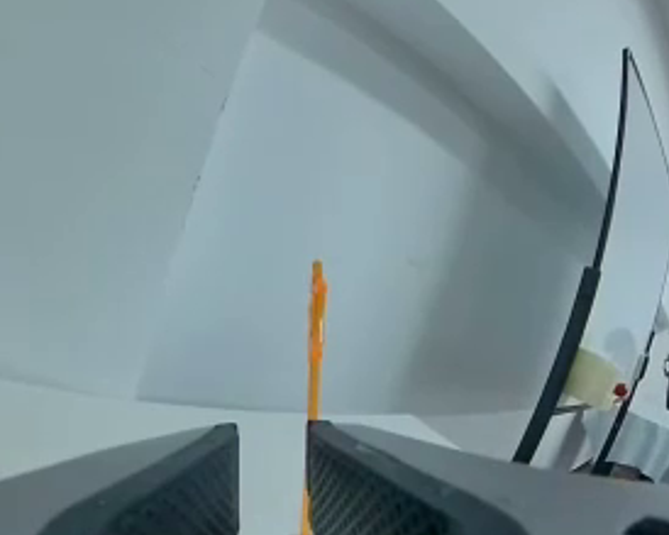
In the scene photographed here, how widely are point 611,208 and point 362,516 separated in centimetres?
92.5

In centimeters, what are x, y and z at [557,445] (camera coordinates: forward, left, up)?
(178.8, -121.9, -94.9)

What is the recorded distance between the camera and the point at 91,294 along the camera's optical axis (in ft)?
1.045

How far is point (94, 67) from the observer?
27.7 cm

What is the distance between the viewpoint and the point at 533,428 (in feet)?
2.438

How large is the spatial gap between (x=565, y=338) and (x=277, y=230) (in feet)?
2.126

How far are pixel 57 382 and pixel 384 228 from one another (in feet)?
2.142

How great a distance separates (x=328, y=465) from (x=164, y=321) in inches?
21.18

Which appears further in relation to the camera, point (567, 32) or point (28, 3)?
point (567, 32)

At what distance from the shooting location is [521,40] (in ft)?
2.354

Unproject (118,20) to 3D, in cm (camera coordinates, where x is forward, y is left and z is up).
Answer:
(27.9, 20.5, 24.6)

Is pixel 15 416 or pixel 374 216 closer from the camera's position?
pixel 15 416

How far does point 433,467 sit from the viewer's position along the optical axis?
0.236 ft

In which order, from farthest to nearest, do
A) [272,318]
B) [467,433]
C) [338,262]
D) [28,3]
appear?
1. [467,433]
2. [338,262]
3. [272,318]
4. [28,3]

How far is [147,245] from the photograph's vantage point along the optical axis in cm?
34.3

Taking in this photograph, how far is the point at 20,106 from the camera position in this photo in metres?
0.246

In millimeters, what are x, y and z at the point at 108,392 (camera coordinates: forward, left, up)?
(346, 243, -141)

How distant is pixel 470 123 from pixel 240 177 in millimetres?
622

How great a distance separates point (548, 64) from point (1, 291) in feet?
3.720

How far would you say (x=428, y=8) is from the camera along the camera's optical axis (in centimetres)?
57.6

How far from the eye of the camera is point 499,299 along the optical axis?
1133 millimetres

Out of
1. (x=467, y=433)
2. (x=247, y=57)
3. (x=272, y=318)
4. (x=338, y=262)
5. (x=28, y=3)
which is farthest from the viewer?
(x=467, y=433)

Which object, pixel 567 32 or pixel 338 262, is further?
pixel 567 32
